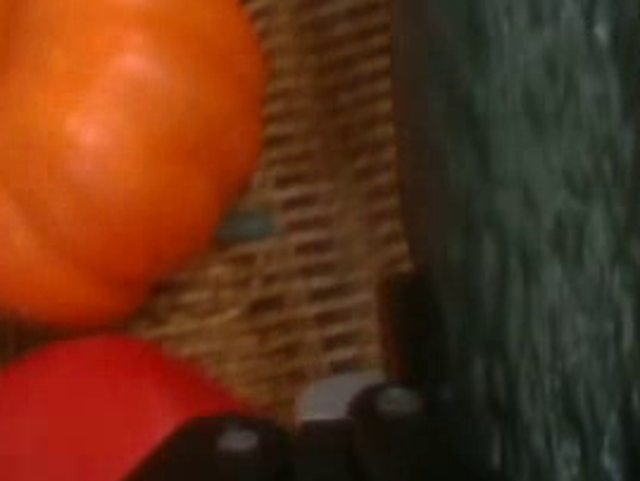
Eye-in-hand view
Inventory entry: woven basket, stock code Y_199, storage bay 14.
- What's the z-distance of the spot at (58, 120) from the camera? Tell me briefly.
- Roughly 23.3 cm.
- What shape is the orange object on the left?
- It is rounded, with bulging lobes.
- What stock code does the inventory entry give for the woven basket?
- Y_199
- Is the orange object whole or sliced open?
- It looks whole.
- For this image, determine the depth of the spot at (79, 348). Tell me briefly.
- Approximately 24.5 cm.
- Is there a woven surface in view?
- Yes, a brown woven surface is visible.
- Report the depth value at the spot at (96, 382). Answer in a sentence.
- It's 23.7 cm away.
